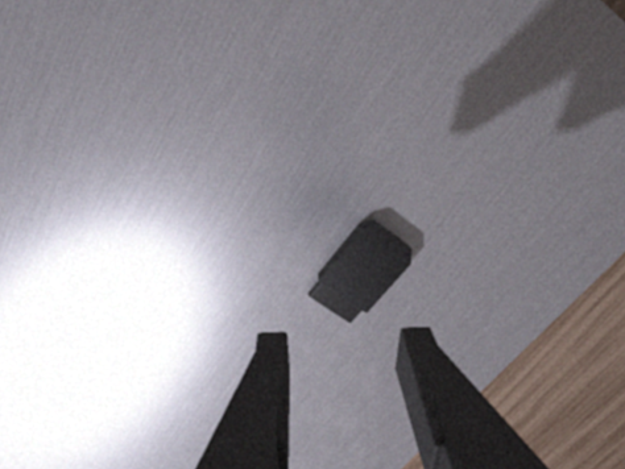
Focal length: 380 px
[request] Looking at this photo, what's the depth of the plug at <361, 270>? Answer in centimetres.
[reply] Approximately 17.4 centimetres.
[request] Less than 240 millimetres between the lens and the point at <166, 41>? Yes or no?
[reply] Yes.
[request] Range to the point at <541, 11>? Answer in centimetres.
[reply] I'd estimate 15.1 centimetres.
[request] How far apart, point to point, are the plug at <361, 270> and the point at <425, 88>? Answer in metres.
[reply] I get 0.082 metres.
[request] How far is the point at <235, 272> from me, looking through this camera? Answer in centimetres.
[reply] It's roughly 18.3 centimetres from the lens.
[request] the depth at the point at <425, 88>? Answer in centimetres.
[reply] 15.8 centimetres or so.
